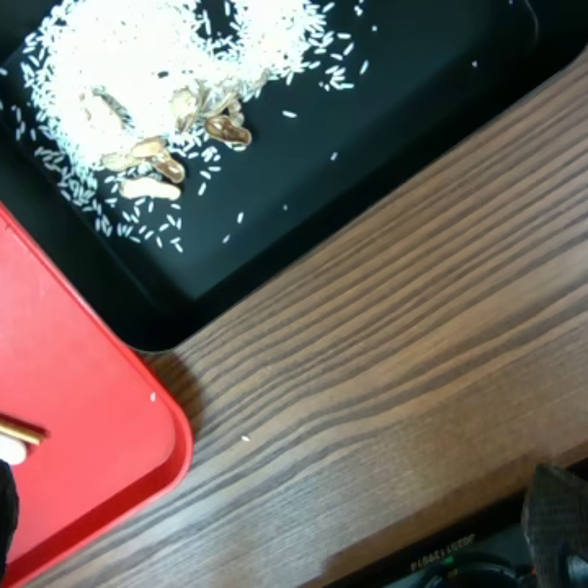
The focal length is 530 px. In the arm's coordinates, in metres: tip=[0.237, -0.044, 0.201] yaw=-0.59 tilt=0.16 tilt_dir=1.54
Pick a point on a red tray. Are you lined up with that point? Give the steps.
Red tray: at (4, 343)
Going straight down, the gripper lands at: (301, 262)
Gap right in the picture ≈ -0.190 m
Gap up in the picture ≈ -0.068 m
Picture right, in the arm's axes = (cos(yaw), sin(yaw)) = (cos(-0.59), sin(-0.59)) = (0.831, -0.556)
Picture up, in the arm's axes = (-sin(yaw), cos(yaw)) = (0.556, 0.831)
Move = gap right * picture right + gap up * picture up = -0.190 * (0.831, -0.556) + (-0.068) * (0.556, 0.831) = (-0.196, 0.049) m
Target = tip + move = (0.237, -0.044) + (-0.196, 0.049) = (0.041, 0.005) m
Distance to move = sqrt((-0.196)^2 + 0.049^2) = 0.202 m
Lined up (within 0.02 m)? 0.202 >= 0.02, so no
